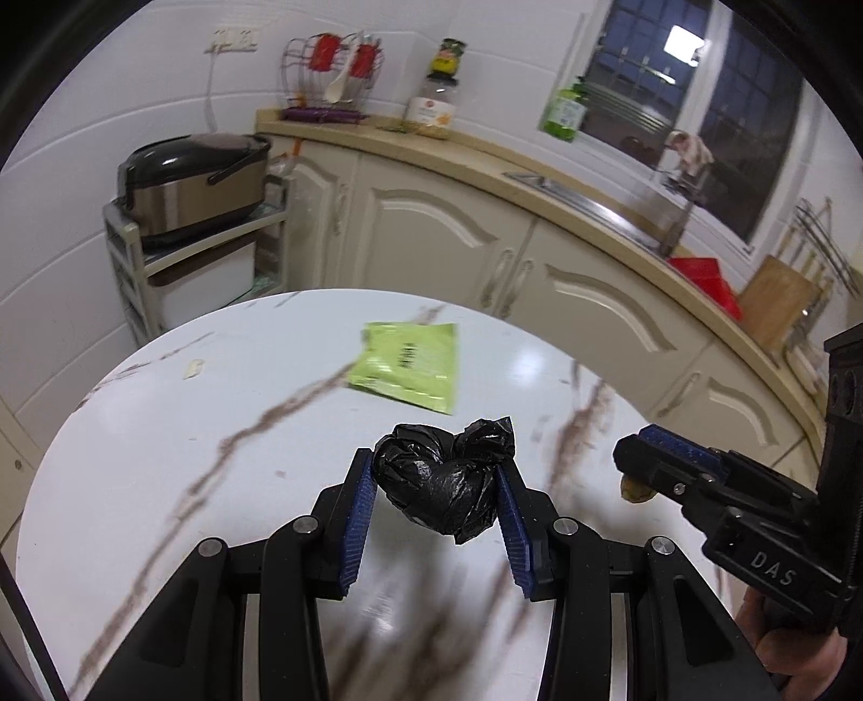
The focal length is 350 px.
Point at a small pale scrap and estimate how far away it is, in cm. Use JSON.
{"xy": [193, 368], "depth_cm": 21.3}
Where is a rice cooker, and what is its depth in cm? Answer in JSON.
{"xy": [194, 178], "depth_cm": 44.7}
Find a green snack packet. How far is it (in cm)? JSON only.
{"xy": [408, 365], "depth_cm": 25.9}
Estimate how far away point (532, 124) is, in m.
0.88
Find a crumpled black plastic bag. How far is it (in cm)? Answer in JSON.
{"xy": [444, 485], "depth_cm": 11.1}
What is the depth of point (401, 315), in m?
0.32
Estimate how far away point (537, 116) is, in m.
0.86
